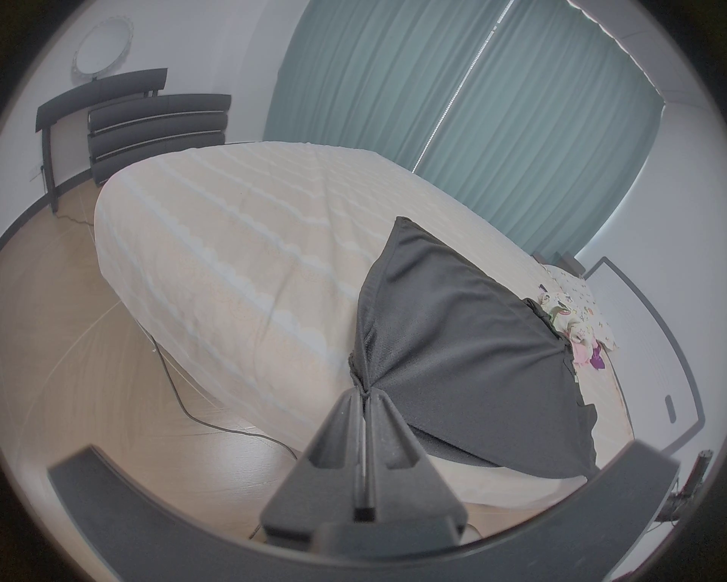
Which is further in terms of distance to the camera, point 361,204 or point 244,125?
point 244,125

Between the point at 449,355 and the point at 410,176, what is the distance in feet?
3.69

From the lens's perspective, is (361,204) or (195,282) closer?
(195,282)

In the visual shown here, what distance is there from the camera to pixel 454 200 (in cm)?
111.8

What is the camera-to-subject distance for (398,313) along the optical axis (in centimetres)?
21.2

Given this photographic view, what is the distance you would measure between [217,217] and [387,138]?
172.7 centimetres

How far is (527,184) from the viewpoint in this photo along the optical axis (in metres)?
1.17

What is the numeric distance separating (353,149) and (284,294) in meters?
1.16

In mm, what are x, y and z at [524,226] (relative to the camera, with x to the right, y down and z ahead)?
(1417, -566, 1366)

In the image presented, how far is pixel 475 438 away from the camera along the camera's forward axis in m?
0.14

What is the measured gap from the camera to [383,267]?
0.25 metres

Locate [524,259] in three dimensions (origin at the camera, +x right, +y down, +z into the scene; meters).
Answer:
(0.919, -0.182, 0.918)

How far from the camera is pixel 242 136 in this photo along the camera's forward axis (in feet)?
5.10

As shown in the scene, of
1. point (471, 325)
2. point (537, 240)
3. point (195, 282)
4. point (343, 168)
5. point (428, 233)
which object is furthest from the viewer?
point (537, 240)

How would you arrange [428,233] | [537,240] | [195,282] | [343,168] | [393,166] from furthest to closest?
[537,240] → [393,166] → [343,168] → [428,233] → [195,282]

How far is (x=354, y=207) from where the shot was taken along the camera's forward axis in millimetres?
378

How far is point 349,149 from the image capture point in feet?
3.03

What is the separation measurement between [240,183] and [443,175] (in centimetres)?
161.6

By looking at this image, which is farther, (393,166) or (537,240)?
(537,240)

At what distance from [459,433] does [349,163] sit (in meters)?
0.80

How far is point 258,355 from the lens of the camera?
149mm

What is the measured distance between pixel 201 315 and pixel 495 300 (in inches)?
17.22

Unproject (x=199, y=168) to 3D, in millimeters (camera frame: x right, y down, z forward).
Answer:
(-316, -240, 274)
